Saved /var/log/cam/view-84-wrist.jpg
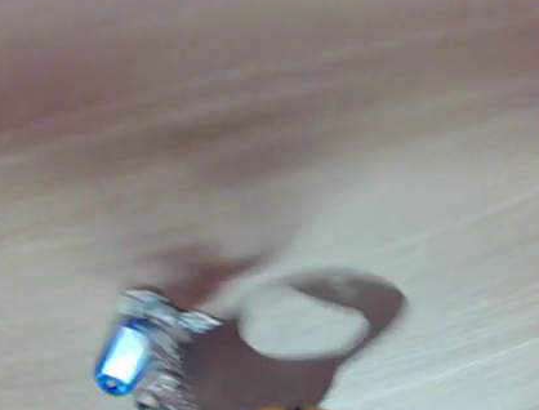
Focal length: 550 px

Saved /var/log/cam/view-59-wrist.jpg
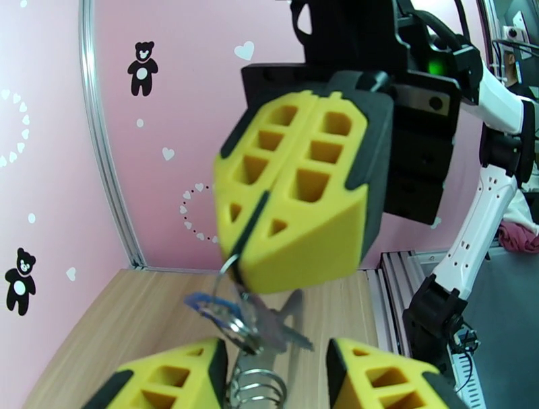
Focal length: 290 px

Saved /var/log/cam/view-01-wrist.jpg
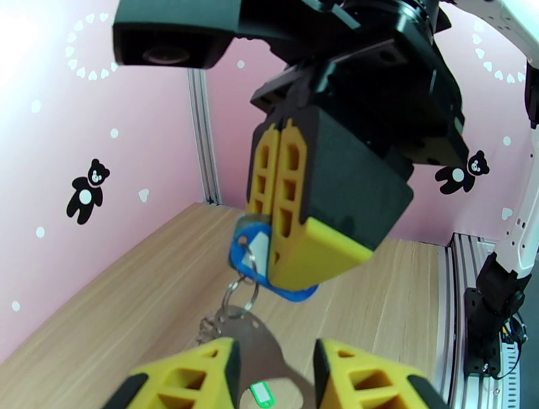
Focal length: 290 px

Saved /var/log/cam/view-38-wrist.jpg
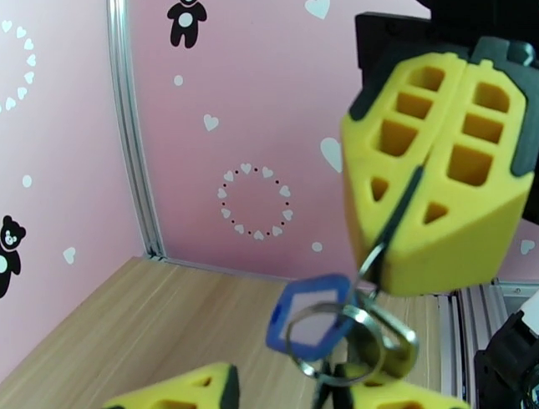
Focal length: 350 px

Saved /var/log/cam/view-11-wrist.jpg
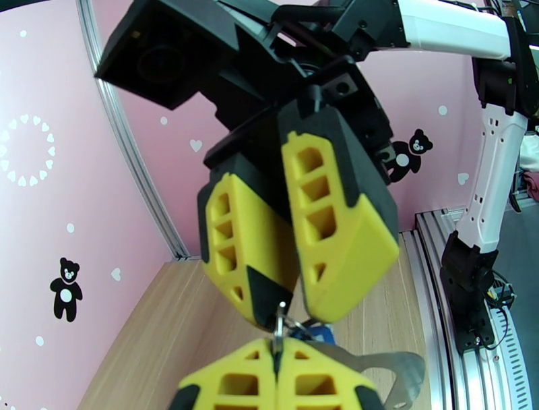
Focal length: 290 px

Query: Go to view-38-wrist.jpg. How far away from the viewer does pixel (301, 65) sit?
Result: Approximately 599 millimetres.
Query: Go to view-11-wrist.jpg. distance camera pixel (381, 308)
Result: 463 millimetres.
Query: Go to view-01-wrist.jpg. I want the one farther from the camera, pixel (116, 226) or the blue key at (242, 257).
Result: Farther: pixel (116, 226)
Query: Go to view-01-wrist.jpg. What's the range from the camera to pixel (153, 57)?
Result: Roughly 84 millimetres from the viewpoint.
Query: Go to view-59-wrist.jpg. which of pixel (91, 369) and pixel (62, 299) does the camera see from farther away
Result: Pixel (62, 299) lies farther out.
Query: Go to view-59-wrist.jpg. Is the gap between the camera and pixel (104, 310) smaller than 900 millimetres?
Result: Yes.
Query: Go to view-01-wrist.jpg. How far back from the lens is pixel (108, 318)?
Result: The depth is 439 millimetres.
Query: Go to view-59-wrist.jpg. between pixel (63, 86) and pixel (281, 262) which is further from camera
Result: It would be pixel (63, 86).
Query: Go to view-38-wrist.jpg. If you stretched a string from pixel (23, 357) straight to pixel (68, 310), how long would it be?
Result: My estimate is 160 millimetres.
